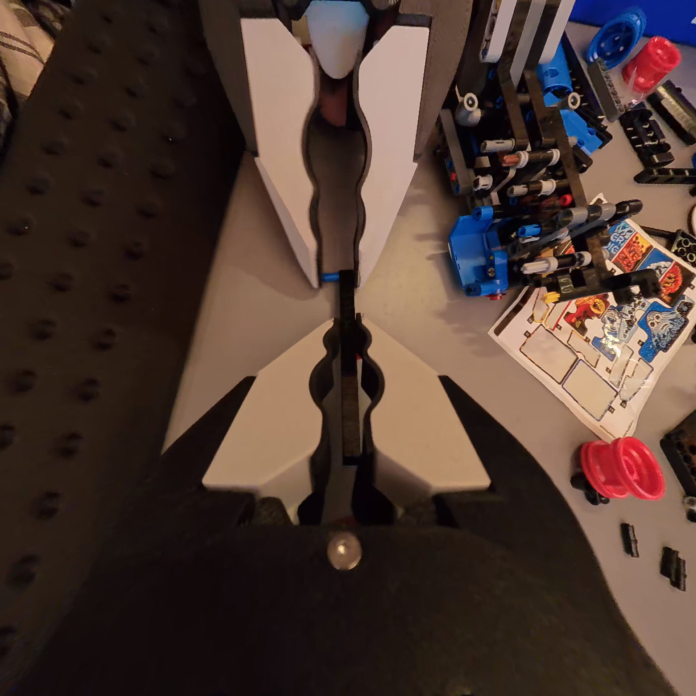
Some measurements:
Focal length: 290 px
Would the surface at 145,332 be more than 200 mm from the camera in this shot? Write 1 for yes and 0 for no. 0
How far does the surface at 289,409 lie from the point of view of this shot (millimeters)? 82 mm
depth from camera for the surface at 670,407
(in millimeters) 190 mm
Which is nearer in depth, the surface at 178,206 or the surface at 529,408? The surface at 178,206
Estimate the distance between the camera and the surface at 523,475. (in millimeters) 66 mm
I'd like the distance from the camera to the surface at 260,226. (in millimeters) 169 mm
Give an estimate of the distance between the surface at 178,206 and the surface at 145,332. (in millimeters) 65 mm
